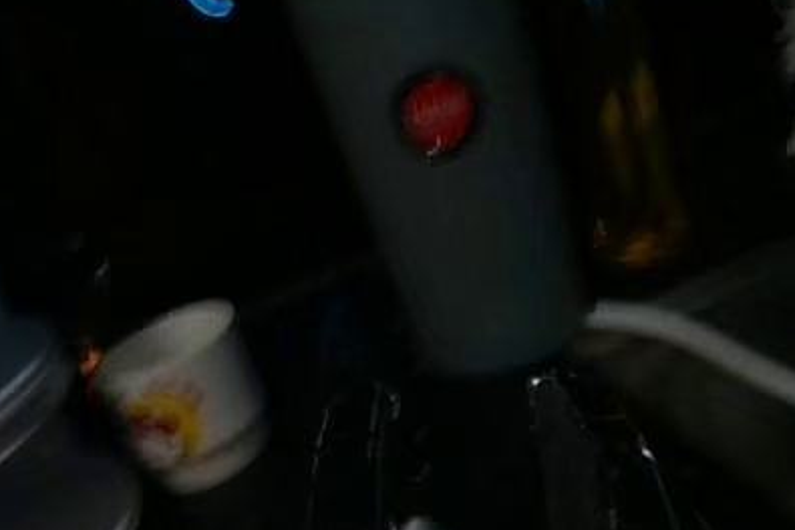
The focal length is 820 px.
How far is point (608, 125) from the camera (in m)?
0.52
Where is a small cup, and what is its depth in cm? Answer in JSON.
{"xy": [180, 381], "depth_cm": 44.5}
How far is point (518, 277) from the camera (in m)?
0.46
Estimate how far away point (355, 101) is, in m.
0.42
